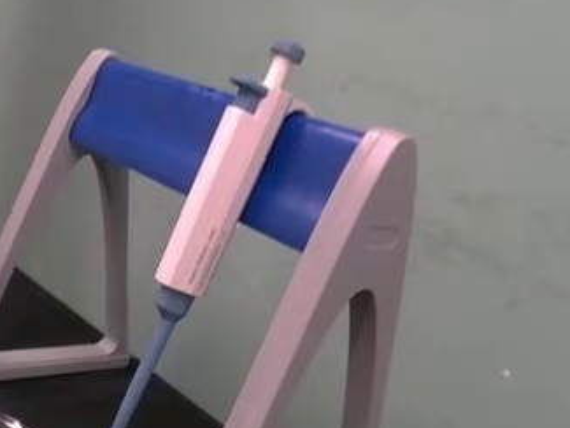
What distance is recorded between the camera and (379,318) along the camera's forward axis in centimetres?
37.2

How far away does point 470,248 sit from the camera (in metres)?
0.73

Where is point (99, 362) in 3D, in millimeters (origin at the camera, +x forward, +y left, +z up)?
(602, 166, -132)

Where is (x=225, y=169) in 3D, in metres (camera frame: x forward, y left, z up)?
(0.364, 0.032, 0.023)

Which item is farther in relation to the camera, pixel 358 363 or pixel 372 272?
pixel 358 363

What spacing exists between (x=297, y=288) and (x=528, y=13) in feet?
1.61

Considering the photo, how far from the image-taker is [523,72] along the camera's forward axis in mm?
702

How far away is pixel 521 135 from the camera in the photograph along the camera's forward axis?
701 mm

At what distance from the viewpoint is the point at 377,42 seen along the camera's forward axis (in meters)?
0.81

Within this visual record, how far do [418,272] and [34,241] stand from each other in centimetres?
82.9

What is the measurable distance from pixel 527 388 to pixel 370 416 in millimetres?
346

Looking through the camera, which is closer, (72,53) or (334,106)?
(334,106)

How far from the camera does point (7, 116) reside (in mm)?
1375

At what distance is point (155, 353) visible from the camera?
0.37 m

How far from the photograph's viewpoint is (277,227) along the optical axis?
0.37 meters

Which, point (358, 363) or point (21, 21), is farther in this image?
point (21, 21)

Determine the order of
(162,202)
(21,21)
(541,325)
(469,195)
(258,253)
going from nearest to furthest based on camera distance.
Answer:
(541,325), (469,195), (258,253), (162,202), (21,21)

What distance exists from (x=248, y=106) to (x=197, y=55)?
676 mm

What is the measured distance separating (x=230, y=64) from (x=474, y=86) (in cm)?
36.4

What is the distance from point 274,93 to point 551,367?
1.493 ft

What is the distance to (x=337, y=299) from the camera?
1.113 feet

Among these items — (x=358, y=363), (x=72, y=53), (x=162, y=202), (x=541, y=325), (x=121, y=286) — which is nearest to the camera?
(x=358, y=363)

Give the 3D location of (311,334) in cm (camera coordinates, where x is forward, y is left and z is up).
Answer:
(33.3, -1.2, -5.8)
